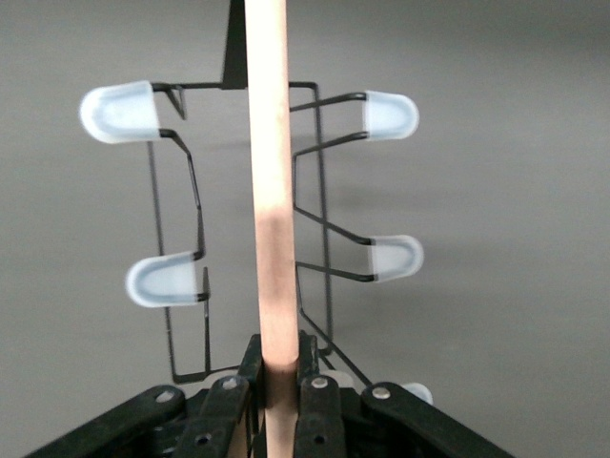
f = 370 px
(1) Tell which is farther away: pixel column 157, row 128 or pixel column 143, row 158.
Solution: Pixel column 143, row 158.
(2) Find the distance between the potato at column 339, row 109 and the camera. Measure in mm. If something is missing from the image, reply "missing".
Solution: missing
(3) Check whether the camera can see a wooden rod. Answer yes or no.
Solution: Yes.
